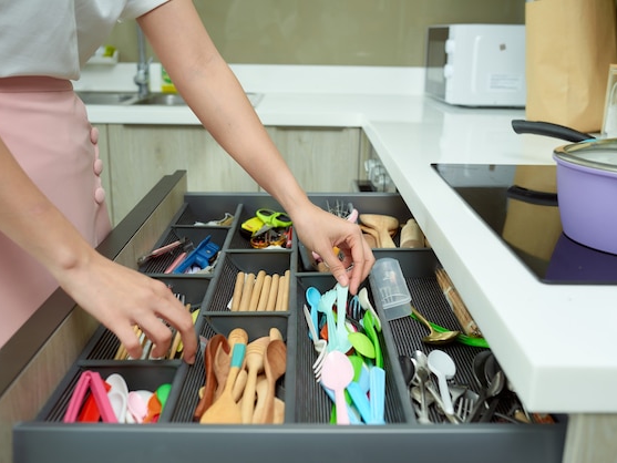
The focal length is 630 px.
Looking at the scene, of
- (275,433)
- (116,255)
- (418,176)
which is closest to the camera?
(275,433)

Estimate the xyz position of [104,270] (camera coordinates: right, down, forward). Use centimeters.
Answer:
(-19, 4, 60)

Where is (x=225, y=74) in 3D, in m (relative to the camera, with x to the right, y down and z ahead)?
(-0.12, -0.23, 0.94)

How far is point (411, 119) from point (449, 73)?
37cm

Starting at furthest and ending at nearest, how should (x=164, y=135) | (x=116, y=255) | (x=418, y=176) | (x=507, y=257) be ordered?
(x=164, y=135), (x=418, y=176), (x=116, y=255), (x=507, y=257)

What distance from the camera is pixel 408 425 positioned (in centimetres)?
52

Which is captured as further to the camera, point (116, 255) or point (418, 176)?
point (418, 176)

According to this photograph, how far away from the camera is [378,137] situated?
1525mm

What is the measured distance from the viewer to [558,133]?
3.34 ft

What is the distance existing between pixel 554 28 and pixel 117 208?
1.46 meters

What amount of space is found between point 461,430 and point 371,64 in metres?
2.23

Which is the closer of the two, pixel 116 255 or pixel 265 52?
pixel 116 255

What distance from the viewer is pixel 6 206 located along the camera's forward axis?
0.57 meters

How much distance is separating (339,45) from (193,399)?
213cm

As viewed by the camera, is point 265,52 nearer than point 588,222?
No

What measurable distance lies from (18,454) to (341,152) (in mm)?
1630

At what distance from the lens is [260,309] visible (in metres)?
0.87

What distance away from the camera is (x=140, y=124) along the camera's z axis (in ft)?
6.66

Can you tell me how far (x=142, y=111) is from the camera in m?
2.00

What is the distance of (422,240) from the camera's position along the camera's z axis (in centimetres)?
110

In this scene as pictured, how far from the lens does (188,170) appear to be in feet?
6.79

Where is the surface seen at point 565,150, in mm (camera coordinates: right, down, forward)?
(301, -95, 737)

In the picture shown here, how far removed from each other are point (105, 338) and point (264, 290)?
0.80ft
